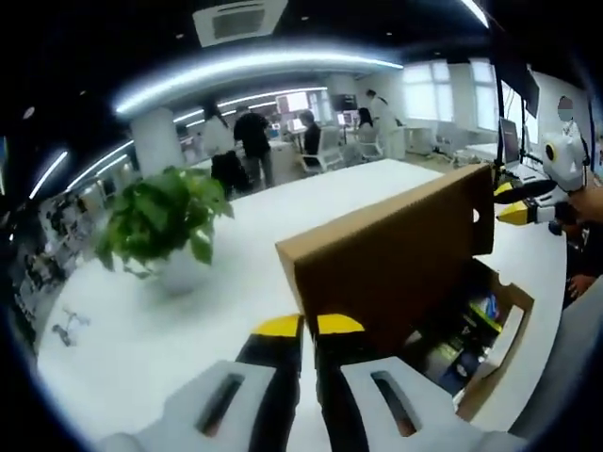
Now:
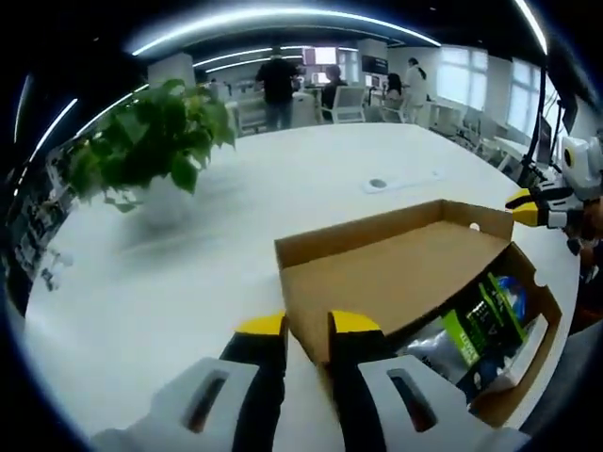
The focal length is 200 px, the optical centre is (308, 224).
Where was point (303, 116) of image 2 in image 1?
[285, 165]
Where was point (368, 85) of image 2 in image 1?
[342, 123]
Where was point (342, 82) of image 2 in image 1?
[318, 124]
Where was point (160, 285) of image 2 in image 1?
[192, 341]
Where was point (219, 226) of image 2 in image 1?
[233, 288]
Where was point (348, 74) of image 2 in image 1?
[321, 115]
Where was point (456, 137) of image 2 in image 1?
[432, 154]
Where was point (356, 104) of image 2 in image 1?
[333, 144]
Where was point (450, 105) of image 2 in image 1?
[422, 125]
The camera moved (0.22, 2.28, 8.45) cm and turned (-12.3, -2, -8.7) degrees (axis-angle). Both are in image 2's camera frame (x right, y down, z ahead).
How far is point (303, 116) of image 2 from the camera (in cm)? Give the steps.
Match in image 1: (285, 165)
Lens distortion: too large to triangulate
Estimated depth ≈ 262.8 cm
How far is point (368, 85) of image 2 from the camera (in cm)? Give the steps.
Match in image 1: (342, 123)
Lens distortion: too large to triangulate
Estimated depth ≈ 291.5 cm
